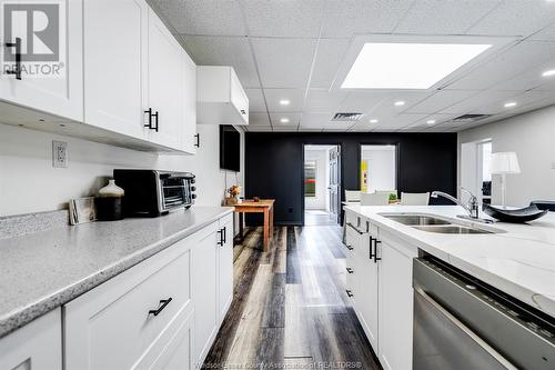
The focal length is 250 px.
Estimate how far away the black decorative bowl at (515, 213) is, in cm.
144.4
